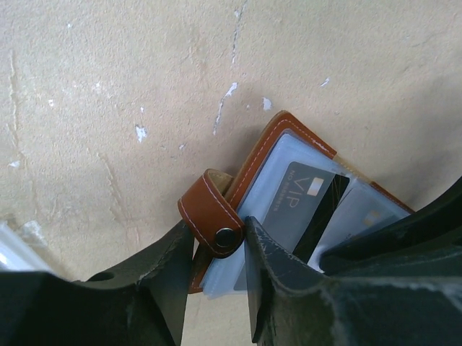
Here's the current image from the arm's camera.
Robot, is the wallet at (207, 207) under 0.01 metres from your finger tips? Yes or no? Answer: no
